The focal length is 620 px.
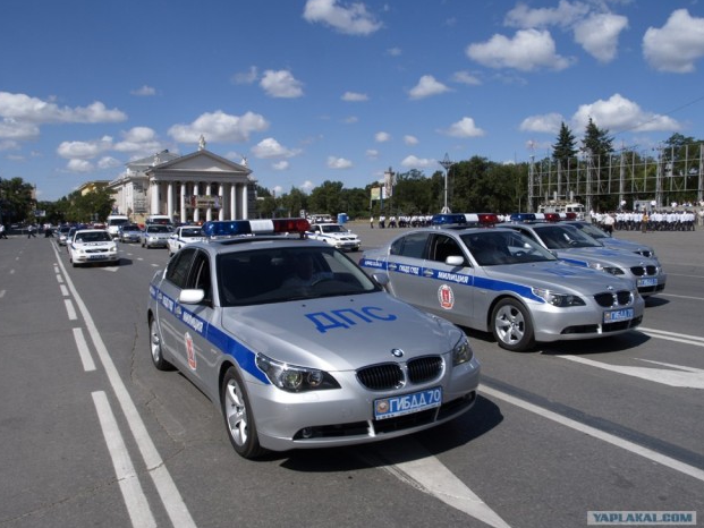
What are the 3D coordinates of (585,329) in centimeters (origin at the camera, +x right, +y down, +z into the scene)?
(274, 76, 725)

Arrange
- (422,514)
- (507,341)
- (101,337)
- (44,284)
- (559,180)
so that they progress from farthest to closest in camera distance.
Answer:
1. (559,180)
2. (44,284)
3. (101,337)
4. (507,341)
5. (422,514)

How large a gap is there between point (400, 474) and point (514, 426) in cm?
132

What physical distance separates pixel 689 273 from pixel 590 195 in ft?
163

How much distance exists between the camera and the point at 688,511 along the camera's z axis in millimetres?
3534

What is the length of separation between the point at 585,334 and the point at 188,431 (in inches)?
183

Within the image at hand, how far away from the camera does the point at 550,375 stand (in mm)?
6550

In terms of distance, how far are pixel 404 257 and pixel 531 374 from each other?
3644 mm

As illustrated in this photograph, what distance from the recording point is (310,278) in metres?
5.62

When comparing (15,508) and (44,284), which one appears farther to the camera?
(44,284)

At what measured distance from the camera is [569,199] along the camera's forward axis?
2816 inches

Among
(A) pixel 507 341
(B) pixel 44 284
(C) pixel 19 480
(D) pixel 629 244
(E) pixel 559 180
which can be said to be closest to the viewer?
(C) pixel 19 480

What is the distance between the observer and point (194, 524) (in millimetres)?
3552

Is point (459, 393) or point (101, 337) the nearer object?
point (459, 393)

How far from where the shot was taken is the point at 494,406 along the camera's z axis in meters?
5.51

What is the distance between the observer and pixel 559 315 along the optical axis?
282 inches

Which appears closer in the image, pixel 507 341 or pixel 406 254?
pixel 507 341

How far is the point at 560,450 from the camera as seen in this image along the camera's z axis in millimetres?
4475

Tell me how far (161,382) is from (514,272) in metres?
4.48

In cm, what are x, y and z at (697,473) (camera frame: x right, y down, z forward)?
(227, 137, 405)

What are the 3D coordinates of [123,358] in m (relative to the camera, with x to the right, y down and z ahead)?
(-2.95, 1.22, 7.93)

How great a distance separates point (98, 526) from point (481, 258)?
6078mm

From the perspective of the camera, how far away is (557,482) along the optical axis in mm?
3958
